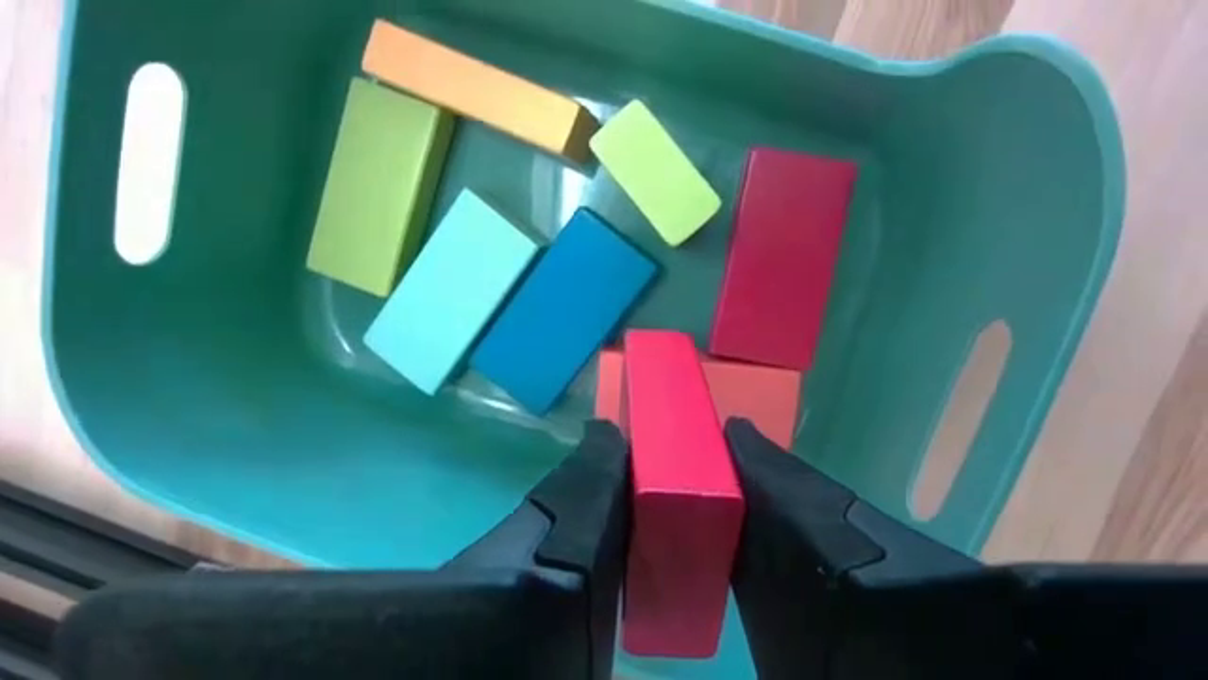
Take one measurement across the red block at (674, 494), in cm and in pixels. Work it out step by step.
True size ≈ 1.4 cm
Edges: (633, 495), (743, 494)
Size in the image = √((743 − 633)² + (495 − 494)²) = 110 px
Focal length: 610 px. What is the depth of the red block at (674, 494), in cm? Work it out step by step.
Distance = focal length × true size / size in the image = 610 × 1.4 / 110 = 7.8 cm
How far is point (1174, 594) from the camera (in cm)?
3.5
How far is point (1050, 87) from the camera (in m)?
0.107
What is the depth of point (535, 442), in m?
0.207
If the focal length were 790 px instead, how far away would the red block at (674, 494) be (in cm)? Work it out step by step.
Distance = focal length × true size / size in the image = 790 × 1.4 / 110 = 10.1 cm
